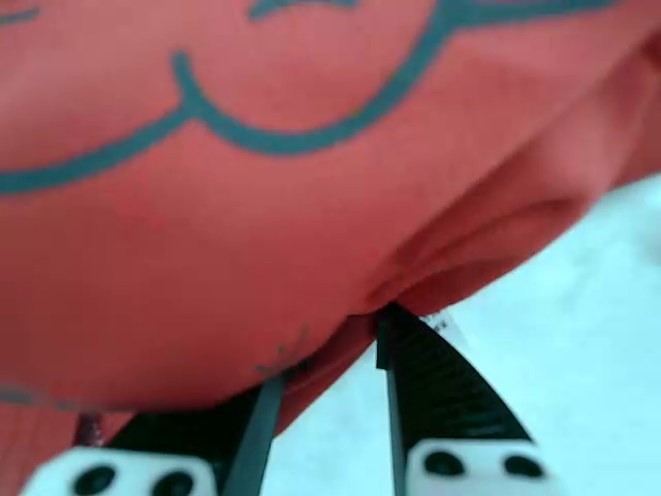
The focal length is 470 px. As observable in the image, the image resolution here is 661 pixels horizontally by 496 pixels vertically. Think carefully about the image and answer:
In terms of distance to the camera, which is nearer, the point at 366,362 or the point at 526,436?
the point at 526,436

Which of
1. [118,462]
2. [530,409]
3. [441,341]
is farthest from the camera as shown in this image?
[530,409]

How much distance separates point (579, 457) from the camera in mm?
141

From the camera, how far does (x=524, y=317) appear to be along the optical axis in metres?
0.125

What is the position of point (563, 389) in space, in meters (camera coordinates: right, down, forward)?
(0.065, 0.040, 0.132)

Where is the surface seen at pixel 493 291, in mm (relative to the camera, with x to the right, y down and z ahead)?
(43, 12, 124)

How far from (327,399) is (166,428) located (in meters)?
0.064

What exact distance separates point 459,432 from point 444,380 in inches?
0.59

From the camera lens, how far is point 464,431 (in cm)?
8.4

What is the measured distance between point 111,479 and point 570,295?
11.1 centimetres

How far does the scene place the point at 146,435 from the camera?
83mm

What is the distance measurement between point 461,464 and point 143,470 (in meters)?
0.050

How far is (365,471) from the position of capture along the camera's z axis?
15.0 centimetres

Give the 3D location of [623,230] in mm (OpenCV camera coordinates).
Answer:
(72, -4, 115)

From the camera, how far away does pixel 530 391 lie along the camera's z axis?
132 millimetres

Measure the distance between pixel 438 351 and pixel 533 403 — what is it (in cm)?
4.7

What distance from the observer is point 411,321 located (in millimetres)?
121

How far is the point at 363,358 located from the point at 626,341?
71 millimetres

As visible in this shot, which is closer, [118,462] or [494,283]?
[118,462]

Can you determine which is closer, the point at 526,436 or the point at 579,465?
the point at 526,436

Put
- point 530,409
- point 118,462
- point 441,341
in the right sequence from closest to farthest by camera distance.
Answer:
point 118,462
point 441,341
point 530,409

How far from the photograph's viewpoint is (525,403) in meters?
0.134

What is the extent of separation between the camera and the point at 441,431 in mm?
84
